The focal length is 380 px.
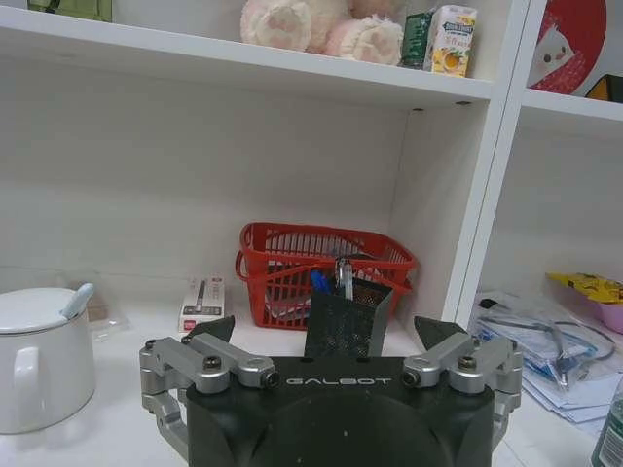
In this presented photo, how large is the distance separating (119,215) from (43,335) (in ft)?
1.16

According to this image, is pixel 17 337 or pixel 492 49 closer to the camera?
pixel 17 337

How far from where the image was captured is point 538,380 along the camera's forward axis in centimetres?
45.4

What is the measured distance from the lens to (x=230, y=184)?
630mm

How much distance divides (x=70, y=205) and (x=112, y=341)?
0.28 metres

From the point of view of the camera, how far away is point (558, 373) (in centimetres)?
44.7

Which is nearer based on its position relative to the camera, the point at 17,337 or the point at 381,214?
the point at 17,337

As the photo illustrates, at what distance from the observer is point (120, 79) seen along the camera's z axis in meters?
0.57

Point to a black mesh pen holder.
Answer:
(348,324)

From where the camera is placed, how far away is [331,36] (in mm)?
456

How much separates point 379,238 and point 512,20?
0.36m

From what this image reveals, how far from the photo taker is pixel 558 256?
745 mm

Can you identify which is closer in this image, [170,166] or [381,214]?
[170,166]

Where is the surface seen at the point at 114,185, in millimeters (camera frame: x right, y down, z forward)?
(-309, -84, 608)

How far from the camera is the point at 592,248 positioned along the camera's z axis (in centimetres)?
74.9

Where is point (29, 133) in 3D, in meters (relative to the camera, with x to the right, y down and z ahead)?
(-0.422, -0.159, 0.574)

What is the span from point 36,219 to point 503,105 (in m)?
0.69

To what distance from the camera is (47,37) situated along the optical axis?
35.5cm
